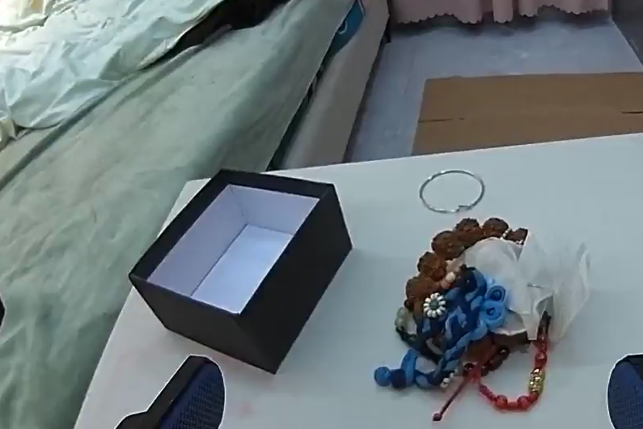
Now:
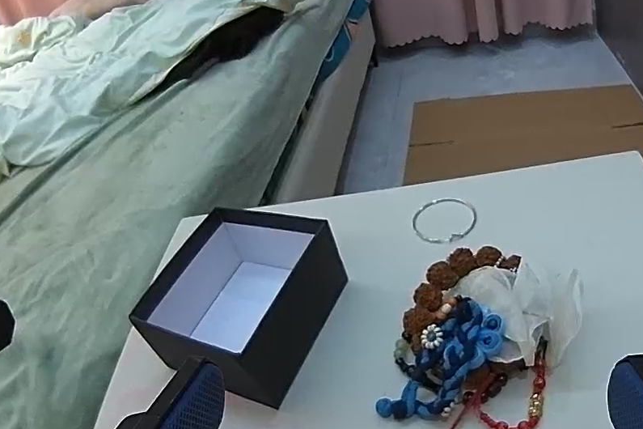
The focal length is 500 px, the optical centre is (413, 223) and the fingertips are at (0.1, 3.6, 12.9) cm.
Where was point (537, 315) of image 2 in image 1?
[542, 288]
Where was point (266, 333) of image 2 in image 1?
[266, 295]
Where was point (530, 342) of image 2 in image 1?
[534, 315]
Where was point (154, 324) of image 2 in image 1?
[154, 284]
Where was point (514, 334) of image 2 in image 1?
[518, 306]
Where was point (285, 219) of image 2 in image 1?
[292, 182]
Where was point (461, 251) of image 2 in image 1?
[467, 221]
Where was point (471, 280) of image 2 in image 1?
[476, 250]
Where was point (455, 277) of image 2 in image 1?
[461, 246]
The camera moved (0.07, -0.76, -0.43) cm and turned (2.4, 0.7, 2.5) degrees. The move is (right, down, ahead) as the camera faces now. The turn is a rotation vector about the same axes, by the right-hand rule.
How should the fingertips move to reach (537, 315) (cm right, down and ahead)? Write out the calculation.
In image 1: (542, 288)
Lens distortion: too large to triangulate
Estimated depth ≈ 27.7 cm
Right of the camera ≈ 7.1 cm
Down from the camera ≈ 5.3 cm
From the fingertips = (right, down, depth) - fingertips = (7.1, 5.3, 27.7) - (0.1, 3.6, 12.9) = (7.0, 1.7, 14.8) cm
Would the fingertips close on that exact spot? no
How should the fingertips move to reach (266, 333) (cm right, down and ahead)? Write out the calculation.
In image 1: (266, 295)
Lens distortion: too large to triangulate
Estimated depth ≈ 27.1 cm
Right of the camera ≈ -8.3 cm
Down from the camera ≈ 6.2 cm
From the fingertips = (right, down, depth) - fingertips = (-8.3, 6.2, 27.1) - (0.1, 3.6, 12.9) = (-8.4, 2.6, 14.2) cm
Would the fingertips close on that exact spot? no
